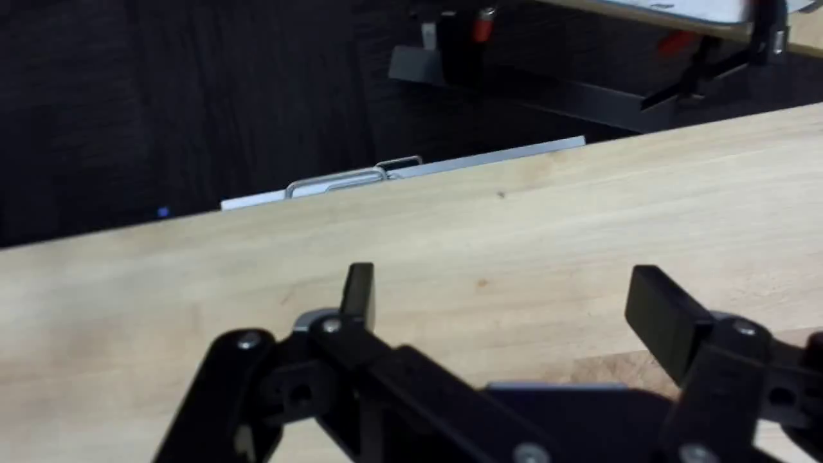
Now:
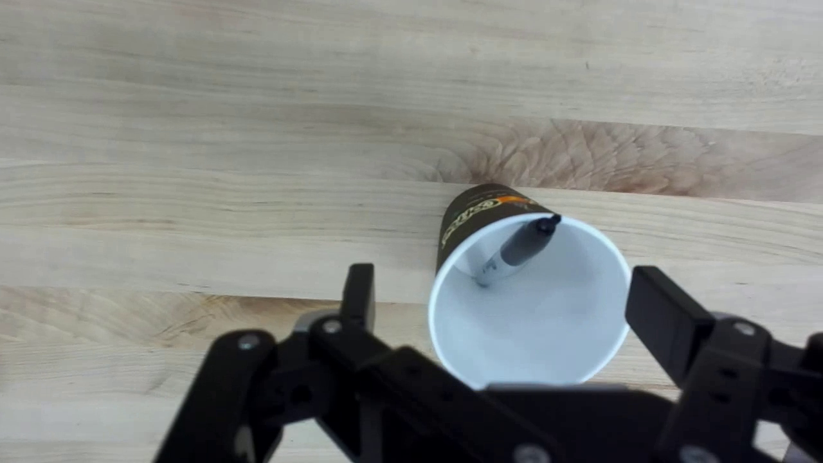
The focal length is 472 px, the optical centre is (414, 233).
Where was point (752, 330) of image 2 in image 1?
on the gripper
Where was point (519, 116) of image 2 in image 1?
[547, 363]
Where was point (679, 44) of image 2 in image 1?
hidden
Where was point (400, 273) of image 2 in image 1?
out of view
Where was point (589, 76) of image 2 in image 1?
[594, 322]
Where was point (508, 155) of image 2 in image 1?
hidden
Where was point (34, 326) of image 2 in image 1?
out of view
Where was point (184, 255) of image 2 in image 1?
out of view
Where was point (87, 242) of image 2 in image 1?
out of view
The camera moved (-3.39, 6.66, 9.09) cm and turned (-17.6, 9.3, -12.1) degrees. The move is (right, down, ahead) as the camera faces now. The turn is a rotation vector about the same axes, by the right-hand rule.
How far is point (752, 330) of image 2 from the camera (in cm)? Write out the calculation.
Match in image 1: it moves with the camera, so can't triangulate
Depth by eye ≈ 11.4 cm
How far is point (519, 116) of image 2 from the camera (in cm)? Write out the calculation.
Match in image 1: (547, 363)
Lens distortion: small
Corrected for the turn = (547, 363) rotated by (17.6, -9.3, 12.1) degrees = (450, 229)
Shift in y = 229 - 116 = 113 px
Pixels from centre = 229 - 233 = -4 px
Depth = (focal length * move down - pixels from centre * move ahead) / shift = (472 * 6.66 - (-4) * 9.09) / 113 = (3143.52 - (-36.36)) / 113 = 3179.88 / 113 = 28.1 cm
